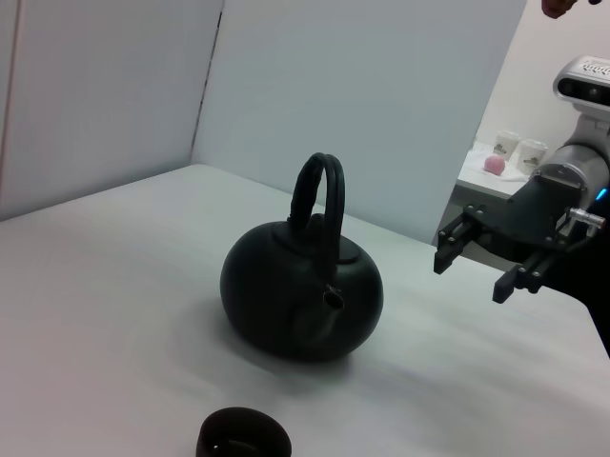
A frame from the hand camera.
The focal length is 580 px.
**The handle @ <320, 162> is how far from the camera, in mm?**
about 426 mm

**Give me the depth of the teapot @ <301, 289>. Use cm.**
about 39.2 cm

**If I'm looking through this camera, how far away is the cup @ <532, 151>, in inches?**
about 74.6 in

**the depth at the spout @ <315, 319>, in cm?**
about 39.4 cm

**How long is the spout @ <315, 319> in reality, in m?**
about 0.042 m

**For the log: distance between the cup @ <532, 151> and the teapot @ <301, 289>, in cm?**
about 170.7 cm

